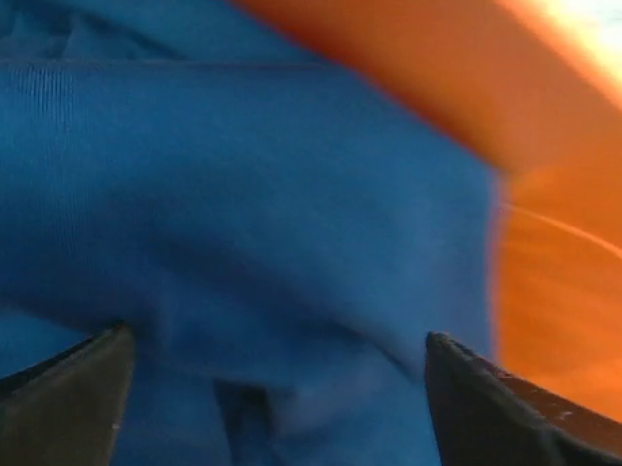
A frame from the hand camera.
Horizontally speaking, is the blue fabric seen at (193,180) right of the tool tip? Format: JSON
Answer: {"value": false}
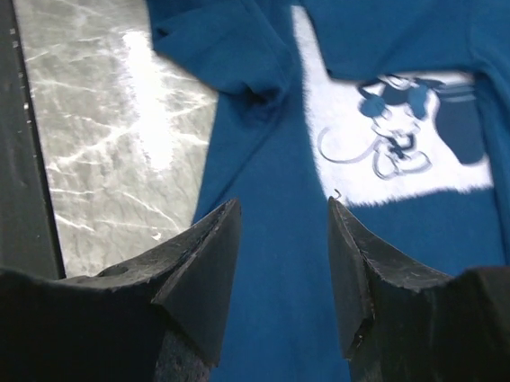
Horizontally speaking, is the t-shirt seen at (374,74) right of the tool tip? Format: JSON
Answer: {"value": true}
